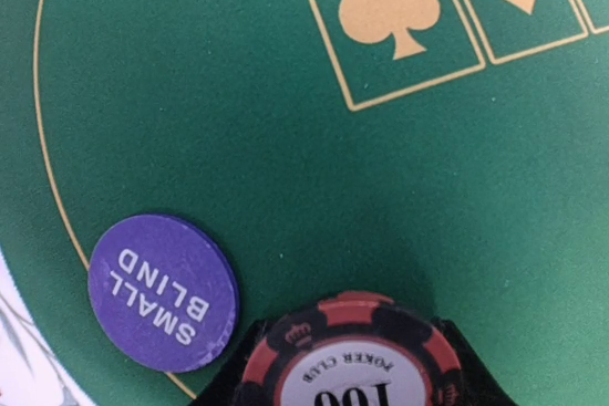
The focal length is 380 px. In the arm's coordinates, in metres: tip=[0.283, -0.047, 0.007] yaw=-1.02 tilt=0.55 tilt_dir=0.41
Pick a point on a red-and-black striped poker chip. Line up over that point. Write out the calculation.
Red-and-black striped poker chip: at (354, 357)
Spot straight below the gripper: (352, 338)
Gap right in the picture: about -0.003 m
Gap up in the picture: about 0.010 m (measured parallel to the ground, though from here the point appears below the landing spot)
Picture right, in the arm's axes = (cos(yaw), sin(yaw)) = (cos(-1.02), sin(-1.02)) = (0.523, -0.852)
Picture up, in the arm's axes = (-sin(yaw), cos(yaw)) = (0.852, 0.523)
Move = gap right * picture right + gap up * picture up = -0.003 * (0.523, -0.852) + 0.010 * (0.852, 0.523) = (0.007, 0.008) m
Target = tip + move = (0.283, -0.047) + (0.007, 0.008) = (0.290, -0.039) m
Distance to move = sqrt(0.007^2 + 0.008^2) = 0.011 m
Already lined up (within 0.02 m)? 0.011 < 0.02, so yes
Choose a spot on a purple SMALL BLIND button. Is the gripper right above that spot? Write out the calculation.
Purple SMALL BLIND button: at (162, 291)
Spot straight below the gripper: (352, 338)
Gap right in the picture: about -0.052 m
Gap up in the picture: about 0.012 m
Picture right, in the arm's axes = (cos(yaw), sin(yaw)) = (cos(-1.02), sin(-1.02)) = (0.523, -0.852)
Picture up, in the arm's axes = (-sin(yaw), cos(yaw)) = (0.852, 0.523)
Move = gap right * picture right + gap up * picture up = -0.052 * (0.523, -0.852) + 0.012 * (0.852, 0.523) = (-0.017, 0.051) m
Target = tip + move = (0.283, -0.047) + (-0.017, 0.051) = (0.266, 0.004) m
Distance to move = sqrt((-0.017)^2 + 0.051^2) = 0.054 m
Lined up (within 0.02 m)? 0.054 >= 0.02, so no
